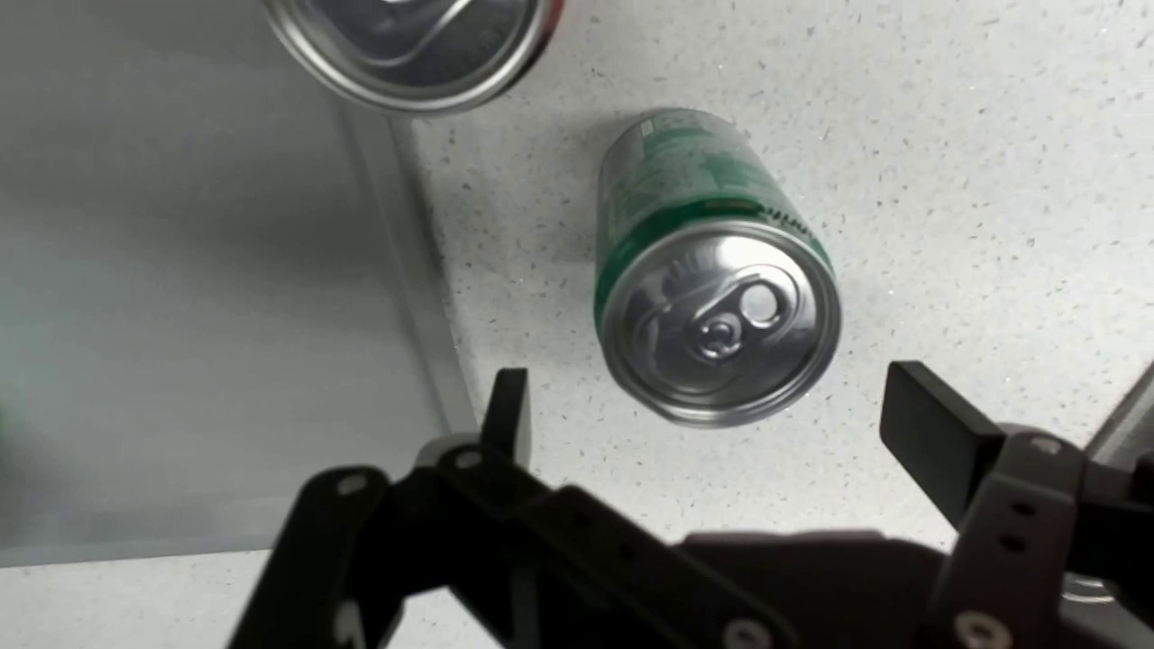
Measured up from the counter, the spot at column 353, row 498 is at 159 mm.
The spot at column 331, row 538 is 168 mm above the counter.
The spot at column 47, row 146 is 0 mm above the counter.
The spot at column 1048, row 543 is 172 mm above the counter.
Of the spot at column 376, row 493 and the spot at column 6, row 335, the spot at column 6, row 335 is lower.
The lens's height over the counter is 230 mm.
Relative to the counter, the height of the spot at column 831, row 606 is 178 mm.
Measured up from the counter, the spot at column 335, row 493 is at 157 mm.
